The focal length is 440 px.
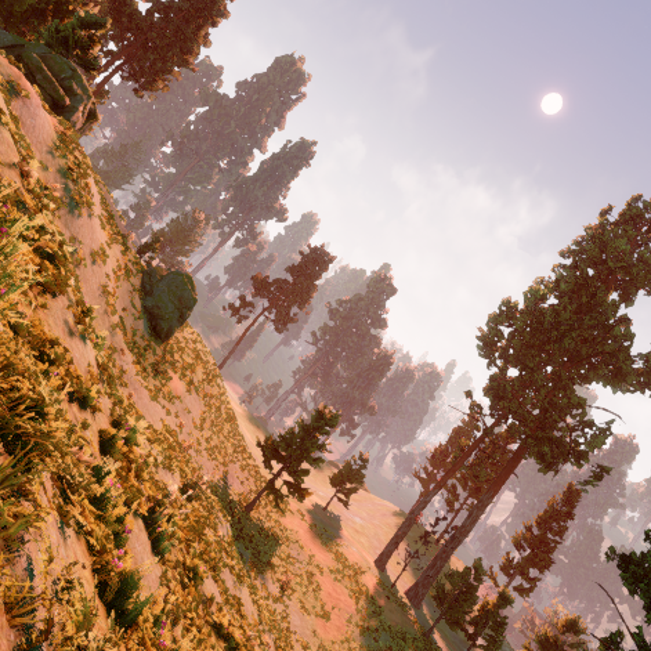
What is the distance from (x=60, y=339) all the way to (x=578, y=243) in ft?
144

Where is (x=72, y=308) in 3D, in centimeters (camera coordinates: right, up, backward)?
(-425, 32, -798)

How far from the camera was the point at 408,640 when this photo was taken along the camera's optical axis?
29362mm

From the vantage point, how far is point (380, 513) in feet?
179

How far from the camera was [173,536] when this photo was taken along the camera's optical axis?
10222 mm

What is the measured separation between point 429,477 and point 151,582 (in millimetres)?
60126

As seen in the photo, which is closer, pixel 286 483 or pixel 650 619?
pixel 650 619

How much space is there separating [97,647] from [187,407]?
24805mm

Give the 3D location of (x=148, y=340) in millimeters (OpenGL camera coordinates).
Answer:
(-9367, -703, -25009)

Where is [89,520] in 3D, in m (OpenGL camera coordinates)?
(-2.26, -1.87, -4.70)

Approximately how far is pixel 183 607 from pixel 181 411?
62.4 feet

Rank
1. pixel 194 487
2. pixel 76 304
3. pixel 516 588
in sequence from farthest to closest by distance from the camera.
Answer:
pixel 516 588, pixel 194 487, pixel 76 304

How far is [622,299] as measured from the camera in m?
39.3

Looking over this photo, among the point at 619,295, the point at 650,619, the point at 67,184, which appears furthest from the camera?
the point at 619,295

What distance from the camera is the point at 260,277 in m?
61.2

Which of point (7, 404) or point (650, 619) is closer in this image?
point (7, 404)

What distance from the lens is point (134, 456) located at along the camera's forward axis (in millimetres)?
9268

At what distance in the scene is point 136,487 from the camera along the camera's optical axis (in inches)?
333

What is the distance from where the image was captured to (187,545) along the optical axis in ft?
36.0

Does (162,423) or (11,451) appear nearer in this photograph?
(11,451)

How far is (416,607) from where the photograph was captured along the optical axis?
36.3 metres

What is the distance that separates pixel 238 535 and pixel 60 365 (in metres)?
23.9

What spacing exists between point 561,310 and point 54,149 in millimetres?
38092
